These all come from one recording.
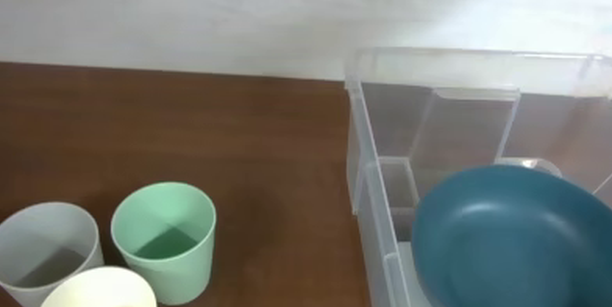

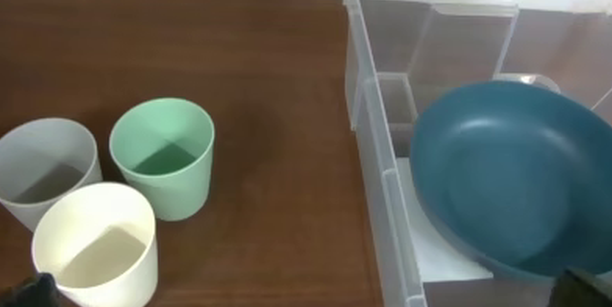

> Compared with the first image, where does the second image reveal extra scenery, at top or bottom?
bottom
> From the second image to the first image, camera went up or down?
up
